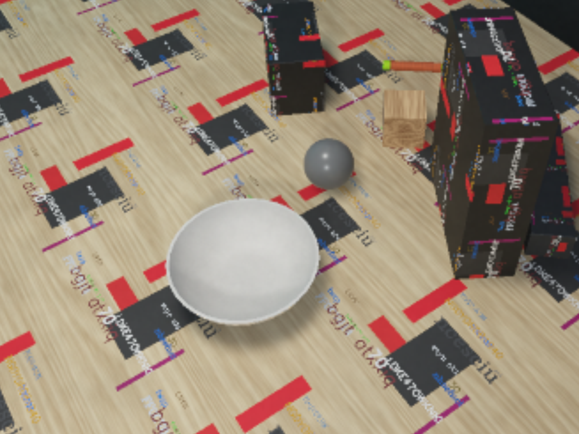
Camera-to-cube at (404,119) range?
84.7 cm
distance from camera to the bowl at (243,261)?
78.6 cm
Would the surface at (308,80) be more than 180 cm from the camera in this shot? (Y/N)
N
Check whether the distance from the camera to the surface at (319,151) is below 56 cm. (Y/N)
N
depth of the box at (293,59)
86.4 cm
